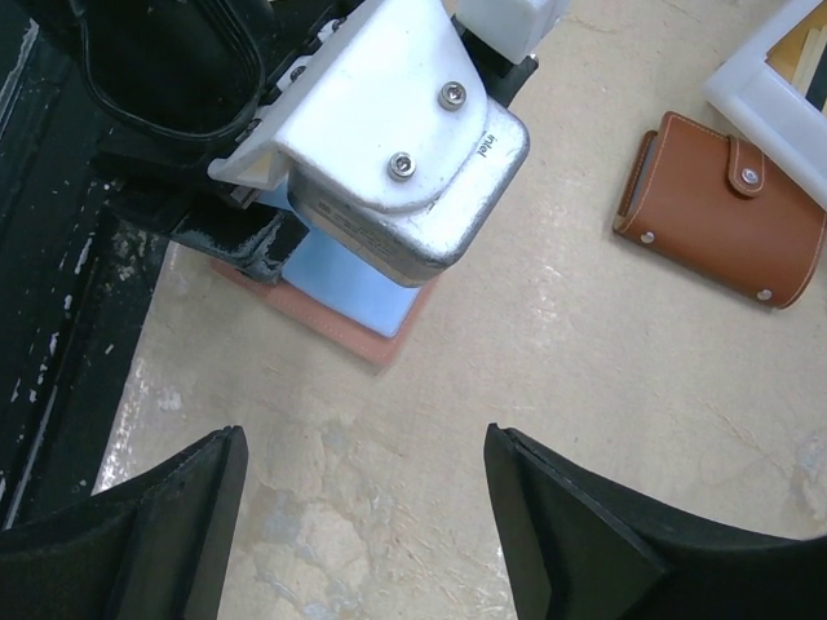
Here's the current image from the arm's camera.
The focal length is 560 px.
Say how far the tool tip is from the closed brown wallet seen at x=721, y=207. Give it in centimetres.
26.3cm
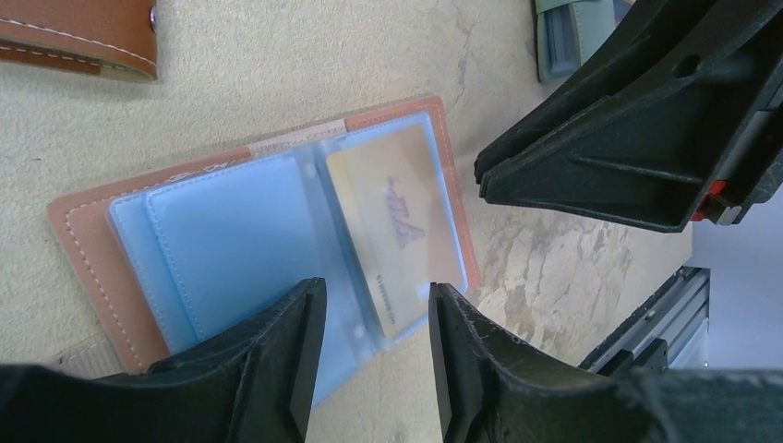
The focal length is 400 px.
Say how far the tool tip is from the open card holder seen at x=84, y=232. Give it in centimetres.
9.3cm
